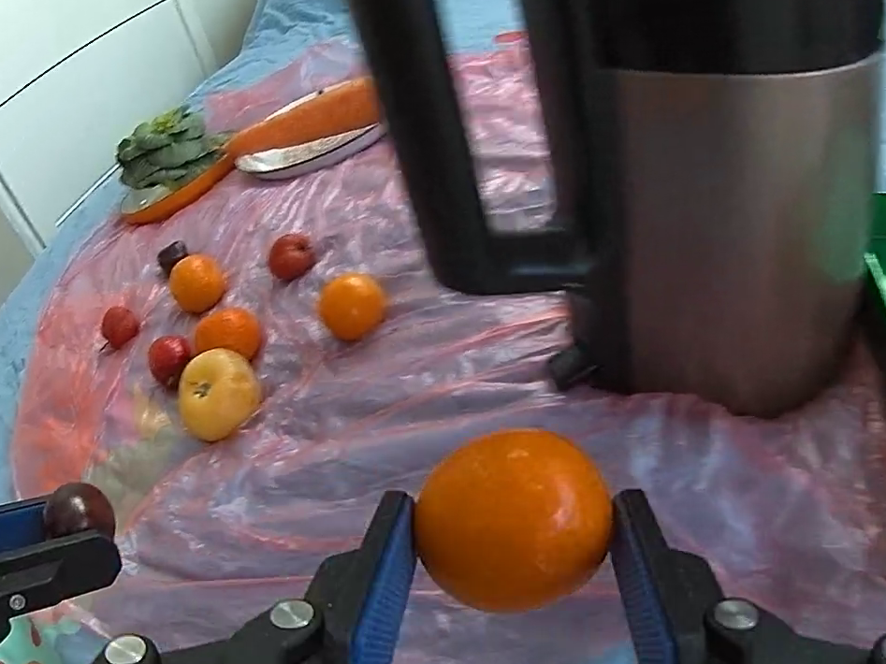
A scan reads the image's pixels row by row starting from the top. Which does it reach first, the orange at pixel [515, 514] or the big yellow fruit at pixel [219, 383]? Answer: the big yellow fruit
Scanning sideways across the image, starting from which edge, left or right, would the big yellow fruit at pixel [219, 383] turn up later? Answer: right
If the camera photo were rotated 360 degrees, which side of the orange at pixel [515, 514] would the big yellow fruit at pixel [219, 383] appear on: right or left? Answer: left
